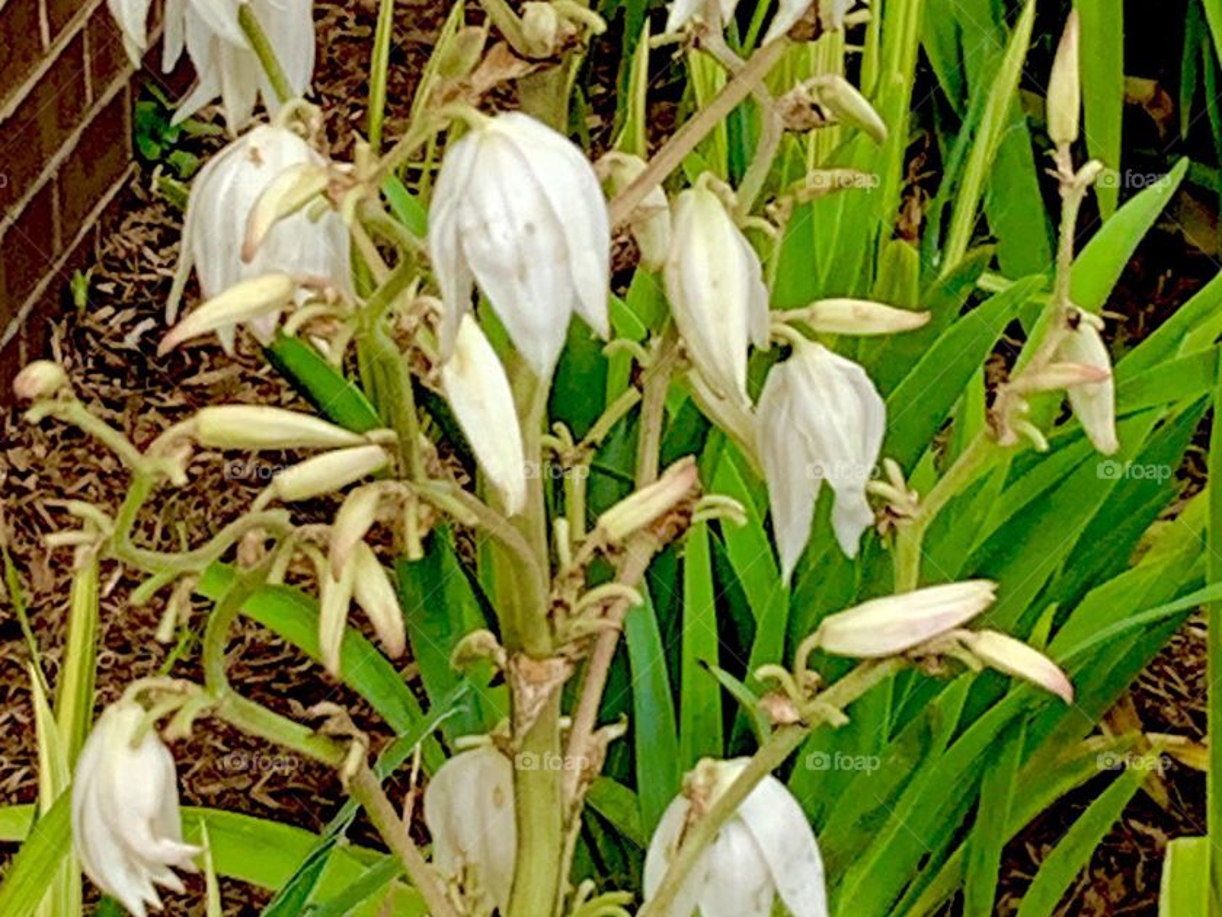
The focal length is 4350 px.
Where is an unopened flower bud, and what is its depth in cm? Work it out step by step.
Pixel: (904, 619)
Endpoints: (816, 644), (997, 590)
Span in the image = sqrt((997 - 816)^2 + (644 - 590)^2) = 189 px
Physical span ≈ 3.9 cm
Distance = focal length * physical span / span in the image = 4350 * 3.9 / 189 = 89.8 cm
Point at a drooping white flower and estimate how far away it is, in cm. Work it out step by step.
Pixel: (521, 235)
Endpoints: (495, 117), (550, 373)
Span in the image = sqrt((550 - 495)^2 + (373 - 117)^2) = 262 px
Physical span ≈ 5.1 cm
Distance = focal length * physical span / span in the image = 4350 * 5.1 / 262 = 84.7 cm
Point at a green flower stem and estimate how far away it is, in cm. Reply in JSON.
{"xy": [658, 913], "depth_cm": 95.1}
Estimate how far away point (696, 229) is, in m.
0.919
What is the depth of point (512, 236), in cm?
84.2
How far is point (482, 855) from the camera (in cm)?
99.3
